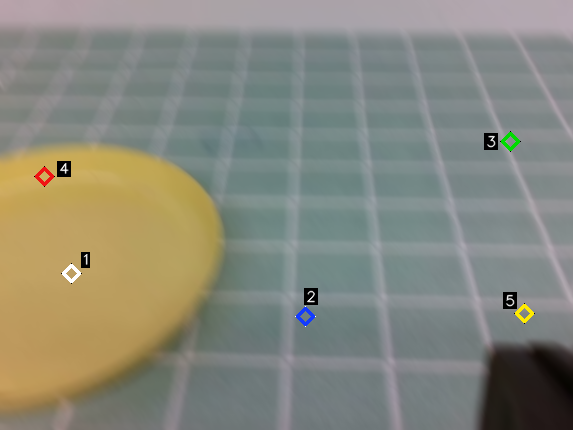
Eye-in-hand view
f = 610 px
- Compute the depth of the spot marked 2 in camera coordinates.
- The camera is separated from the spot marked 2 by 32.0 cm.
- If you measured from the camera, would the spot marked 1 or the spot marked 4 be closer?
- In the depth comparison of the spot marked 1 and the spot marked 4, the closer one is the spot marked 1.
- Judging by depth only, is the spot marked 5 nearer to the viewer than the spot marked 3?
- yes
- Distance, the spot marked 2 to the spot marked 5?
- The direct distance between the spot marked 2 and the spot marked 5 works out to 11.4 cm.
